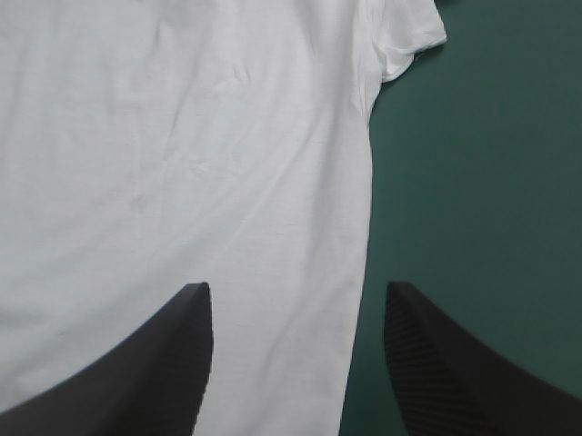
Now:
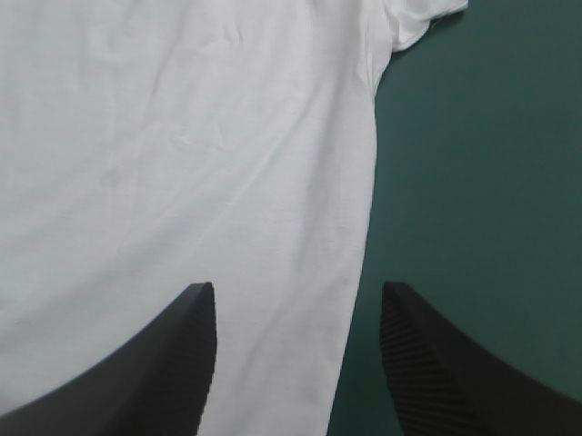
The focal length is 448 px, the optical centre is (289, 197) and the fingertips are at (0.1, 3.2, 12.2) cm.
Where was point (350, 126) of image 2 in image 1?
[348, 148]
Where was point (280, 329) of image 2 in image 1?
[294, 329]
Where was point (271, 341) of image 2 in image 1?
[286, 340]
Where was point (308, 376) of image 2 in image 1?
[321, 370]
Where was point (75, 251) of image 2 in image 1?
[108, 269]
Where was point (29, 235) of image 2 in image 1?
[66, 257]
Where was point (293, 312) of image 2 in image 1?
[305, 314]
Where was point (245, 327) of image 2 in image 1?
[264, 329]
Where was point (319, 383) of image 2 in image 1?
[332, 376]
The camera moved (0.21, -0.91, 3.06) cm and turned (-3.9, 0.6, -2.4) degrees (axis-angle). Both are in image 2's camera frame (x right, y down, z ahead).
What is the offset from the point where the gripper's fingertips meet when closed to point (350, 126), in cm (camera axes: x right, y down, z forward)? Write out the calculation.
In image 1: (348, 148)
Lens distortion: small
With the camera's turn undone = (348, 148) rotated by (3.9, -0.6, 2.4) degrees = (346, 119)
Disparity in y = 119 - 126 = -7 px, too small to triangulate
Depth ~ 25.8 cm
Right of the camera = (x - centre x) * depth / focal length = (350 - 289) * 25.8 / 448 = 3.5 cm
Down from the camera = (y - centre y) * depth / focal length = (126 - 197) * 25.8 / 448 = -4.1 cm
From the fingertips = (right, down, depth) - fingertips = (3.5, -4.1, 25.8) - (0.1, 3.2, 12.2) = (3.4, -7.3, 13.6) cm
Between the fingers? no
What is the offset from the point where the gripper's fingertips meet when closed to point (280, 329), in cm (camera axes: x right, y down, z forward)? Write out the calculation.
In image 1: (294, 329)
Lens distortion: small
With the camera's turn undone = (294, 329) rotated by (3.9, -0.6, 2.4) degrees = (284, 296)
Disparity in y = 296 - 329 = -33 px
Pixels from centre = 296 - 197 = 99 px
Depth = (focal length * move down - pixels from centre * move ahead) / disparity = (448 * (-0.91) - 99 * 3.06) / (-33) = (-407.68 - 302.94) / (-33) = -710.62 / (-33) = 21.5 cm
Right of the camera = (x - centre x) * depth / focal length = (280 - 289) * 21.5 / 448 = -0.4 cm
Down from the camera = (y - centre y) * depth / focal length = (329 - 197) * 21.5 / 448 = 6.3 cm
From the fingertips = (right, down, depth) - fingertips = (-0.4, 6.3, 21.5) - (0.1, 3.2, 12.2) = (-0.5, 3.1, 9.3) cm
Between the fingers? no
